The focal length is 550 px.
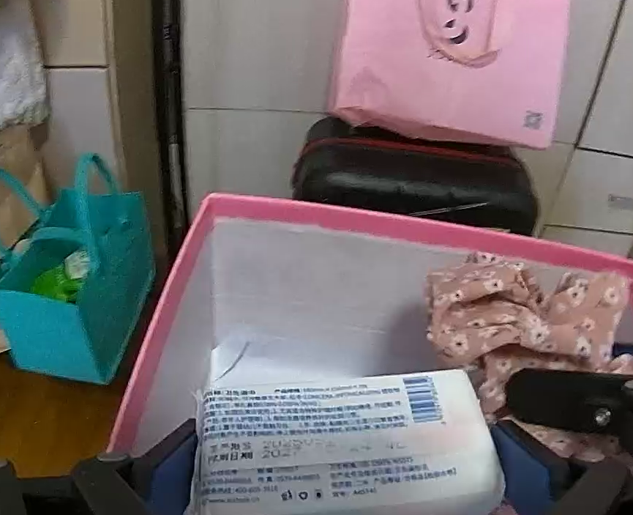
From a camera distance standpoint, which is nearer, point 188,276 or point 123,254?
point 188,276

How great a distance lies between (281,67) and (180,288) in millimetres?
704

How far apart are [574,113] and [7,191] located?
98.8 centimetres

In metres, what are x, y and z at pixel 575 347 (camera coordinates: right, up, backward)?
(0.080, -0.027, -0.154)

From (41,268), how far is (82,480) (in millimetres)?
845

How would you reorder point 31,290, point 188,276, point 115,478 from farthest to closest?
point 31,290, point 188,276, point 115,478

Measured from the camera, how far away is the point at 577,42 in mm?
781

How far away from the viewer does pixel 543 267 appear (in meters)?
0.23

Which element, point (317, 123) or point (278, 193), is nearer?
point (317, 123)

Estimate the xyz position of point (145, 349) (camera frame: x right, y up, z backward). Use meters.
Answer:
(-0.052, -0.027, -0.158)

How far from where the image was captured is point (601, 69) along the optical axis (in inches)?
31.85

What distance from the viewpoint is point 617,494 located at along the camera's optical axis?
0.08 metres

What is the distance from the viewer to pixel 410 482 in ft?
0.39

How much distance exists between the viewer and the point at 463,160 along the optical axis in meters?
0.75

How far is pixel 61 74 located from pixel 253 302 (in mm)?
886

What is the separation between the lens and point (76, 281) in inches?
31.58

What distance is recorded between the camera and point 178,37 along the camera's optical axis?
0.82 meters

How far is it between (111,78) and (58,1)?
185 millimetres

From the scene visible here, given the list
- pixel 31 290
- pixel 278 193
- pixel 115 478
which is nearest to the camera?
pixel 115 478

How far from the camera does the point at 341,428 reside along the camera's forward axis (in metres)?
0.13

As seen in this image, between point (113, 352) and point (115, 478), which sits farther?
point (113, 352)

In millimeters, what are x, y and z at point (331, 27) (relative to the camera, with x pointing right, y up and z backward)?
(20, 351, -781)

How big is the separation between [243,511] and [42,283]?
0.82 meters
